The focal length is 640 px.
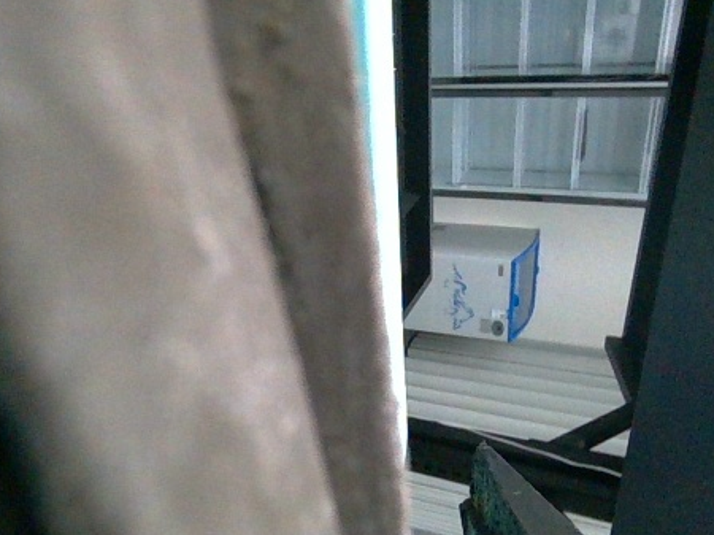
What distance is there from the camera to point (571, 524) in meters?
0.071

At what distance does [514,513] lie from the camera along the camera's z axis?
8.3cm

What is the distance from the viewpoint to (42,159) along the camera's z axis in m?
0.073

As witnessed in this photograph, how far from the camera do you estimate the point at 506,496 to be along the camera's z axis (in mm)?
85
